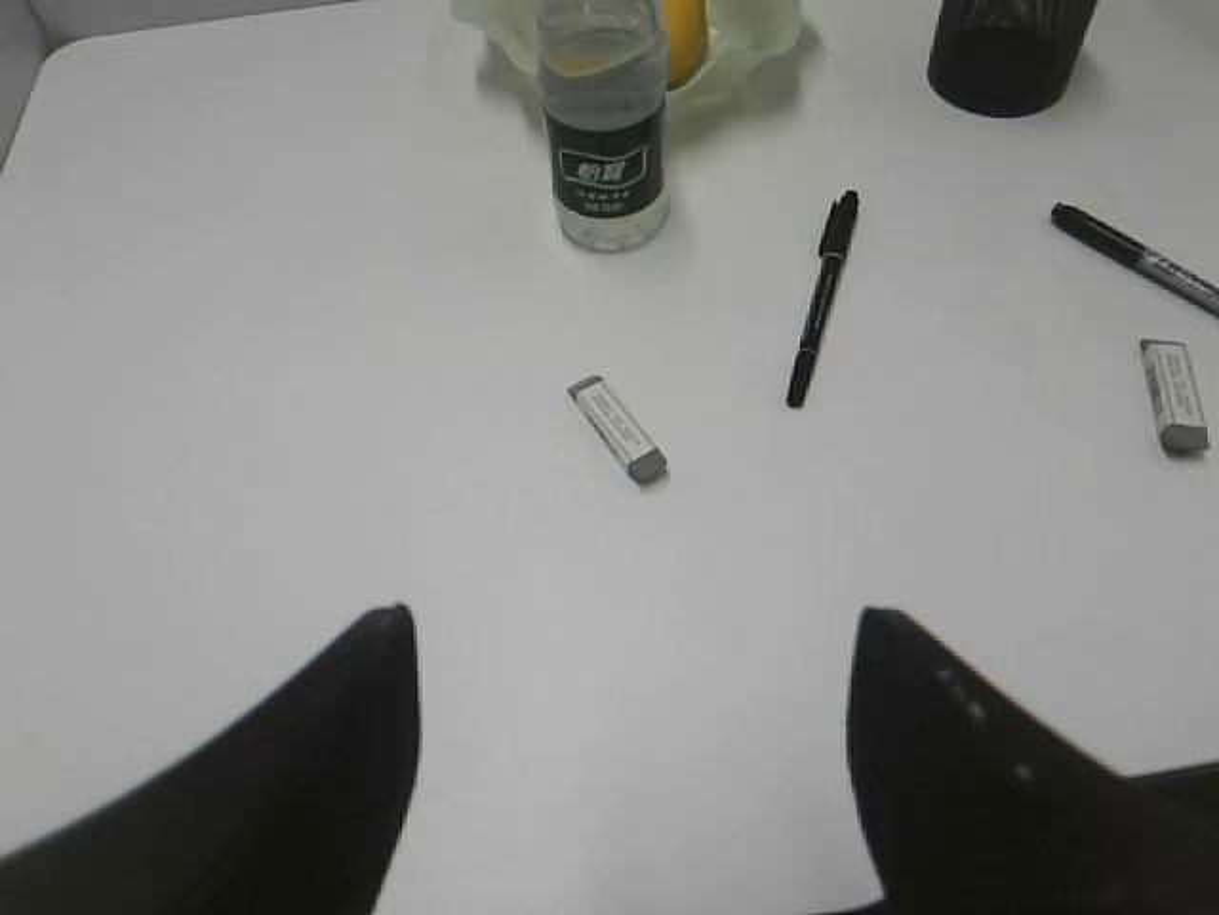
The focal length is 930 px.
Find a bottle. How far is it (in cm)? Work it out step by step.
Pixel: (602, 48)
Edge pixels: (547, 125), (663, 125)
Apparent size = 663 − 547 = 116 px
Actual size ≈ 5.4 cm
Distance from the camera = focal length × actual size / apparent size = 930 × 5.4 / 116 = 43.3 cm
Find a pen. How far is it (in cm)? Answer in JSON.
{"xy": [835, 243], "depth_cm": 46.8}
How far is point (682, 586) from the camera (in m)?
0.372
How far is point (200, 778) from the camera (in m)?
0.079
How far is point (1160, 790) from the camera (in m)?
0.317
